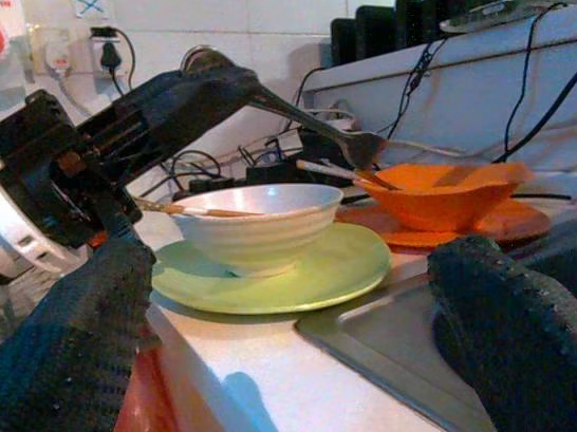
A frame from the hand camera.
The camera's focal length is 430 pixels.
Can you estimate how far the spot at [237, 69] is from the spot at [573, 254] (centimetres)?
Estimated: 37.2 cm.
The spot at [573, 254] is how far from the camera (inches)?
Its depth is about 15.9 in.
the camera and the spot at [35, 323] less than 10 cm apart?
yes
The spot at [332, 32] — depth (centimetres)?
About 93.8 cm from the camera.
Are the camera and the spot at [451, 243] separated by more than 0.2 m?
no
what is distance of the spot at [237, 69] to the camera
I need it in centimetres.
Somewhere near 19.5 cm.
